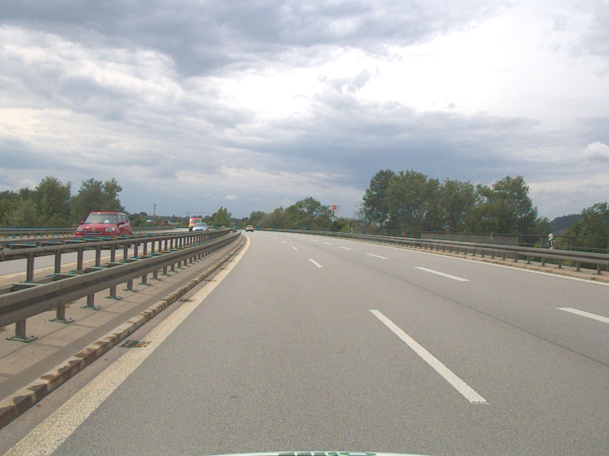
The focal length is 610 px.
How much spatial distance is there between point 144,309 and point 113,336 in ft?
7.54

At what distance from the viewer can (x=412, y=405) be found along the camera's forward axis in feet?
17.1

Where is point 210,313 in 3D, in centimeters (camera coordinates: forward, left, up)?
(1053, 161, -140)

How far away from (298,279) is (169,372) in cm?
1133

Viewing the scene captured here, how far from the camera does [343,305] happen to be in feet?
38.1

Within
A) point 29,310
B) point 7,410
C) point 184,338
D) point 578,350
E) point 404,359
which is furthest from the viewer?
point 184,338

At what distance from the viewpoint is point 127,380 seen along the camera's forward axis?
19.6 feet

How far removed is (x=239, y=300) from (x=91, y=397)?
712 cm

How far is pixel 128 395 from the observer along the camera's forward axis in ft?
18.0

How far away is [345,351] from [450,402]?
2139mm

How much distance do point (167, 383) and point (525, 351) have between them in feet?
14.0

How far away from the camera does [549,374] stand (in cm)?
637

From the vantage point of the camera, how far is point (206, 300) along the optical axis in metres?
12.4

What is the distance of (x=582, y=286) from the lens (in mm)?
15567

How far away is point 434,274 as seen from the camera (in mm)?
19306

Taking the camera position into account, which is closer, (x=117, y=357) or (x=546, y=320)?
(x=117, y=357)

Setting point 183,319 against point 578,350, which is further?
point 183,319

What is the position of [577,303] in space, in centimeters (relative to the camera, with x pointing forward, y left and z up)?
(1212, -535, -140)

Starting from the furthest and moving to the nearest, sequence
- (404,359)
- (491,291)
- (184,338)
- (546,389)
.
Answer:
(491,291) → (184,338) → (404,359) → (546,389)

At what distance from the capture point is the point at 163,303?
36.1 ft

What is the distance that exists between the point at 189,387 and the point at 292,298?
7.31 meters

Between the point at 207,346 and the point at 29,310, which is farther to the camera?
the point at 207,346

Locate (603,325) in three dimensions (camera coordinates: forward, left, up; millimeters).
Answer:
(9427, -4546, -1421)
